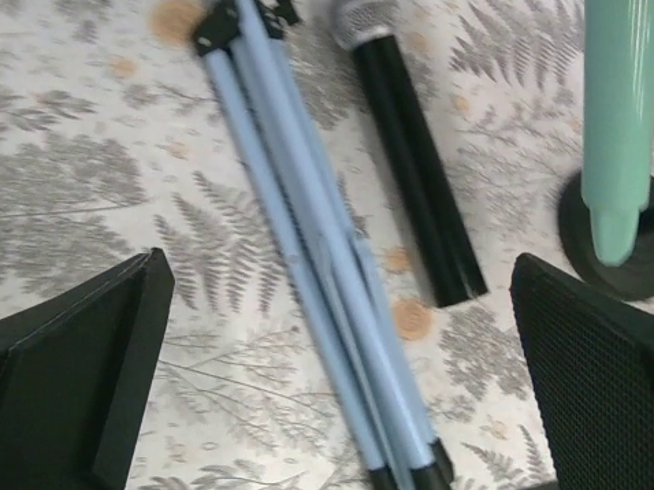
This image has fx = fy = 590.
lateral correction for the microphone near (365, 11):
right
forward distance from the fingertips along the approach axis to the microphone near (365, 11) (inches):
10
